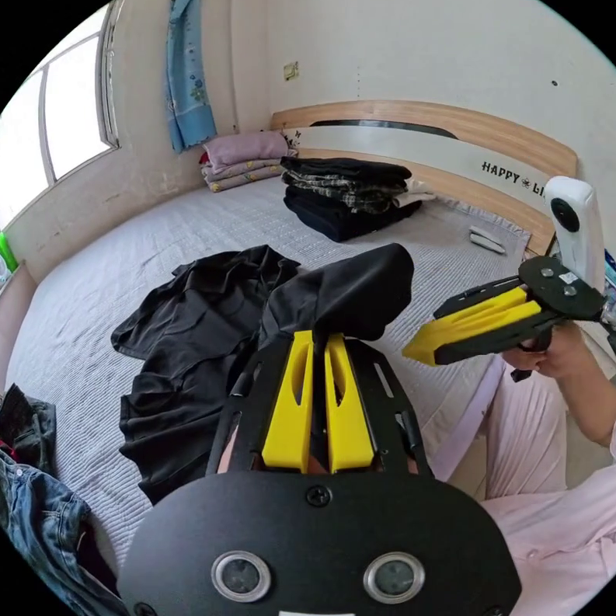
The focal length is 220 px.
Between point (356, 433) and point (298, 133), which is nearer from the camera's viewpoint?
point (356, 433)

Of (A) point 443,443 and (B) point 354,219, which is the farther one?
(B) point 354,219

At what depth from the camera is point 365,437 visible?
2.48 inches

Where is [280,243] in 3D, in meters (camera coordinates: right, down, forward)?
(-0.111, -0.252, 0.836)

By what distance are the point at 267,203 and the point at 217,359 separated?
1.078 meters

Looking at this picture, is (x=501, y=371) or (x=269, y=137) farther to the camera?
(x=269, y=137)

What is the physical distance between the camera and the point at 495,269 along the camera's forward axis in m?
0.653

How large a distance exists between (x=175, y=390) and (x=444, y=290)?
0.747 meters

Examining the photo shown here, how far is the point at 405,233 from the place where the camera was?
854mm

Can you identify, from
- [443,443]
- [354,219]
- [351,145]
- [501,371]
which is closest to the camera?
[443,443]

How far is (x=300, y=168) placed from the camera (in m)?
0.841

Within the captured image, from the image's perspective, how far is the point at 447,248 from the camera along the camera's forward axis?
2.464 feet

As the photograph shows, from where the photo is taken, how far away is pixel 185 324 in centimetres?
53.2

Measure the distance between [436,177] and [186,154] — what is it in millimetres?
2160

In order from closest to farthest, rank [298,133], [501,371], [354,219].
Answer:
[501,371]
[354,219]
[298,133]

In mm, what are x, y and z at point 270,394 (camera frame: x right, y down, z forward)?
(-15, 33, 81)

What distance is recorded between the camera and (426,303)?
1.769ft

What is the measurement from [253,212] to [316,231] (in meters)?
0.462

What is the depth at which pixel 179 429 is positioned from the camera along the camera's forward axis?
325 millimetres

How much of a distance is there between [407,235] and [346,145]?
1.075m

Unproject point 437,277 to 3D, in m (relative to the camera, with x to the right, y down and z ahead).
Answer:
(0.412, -0.103, 0.620)

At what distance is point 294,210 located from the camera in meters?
0.974

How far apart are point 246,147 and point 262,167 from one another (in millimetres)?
237
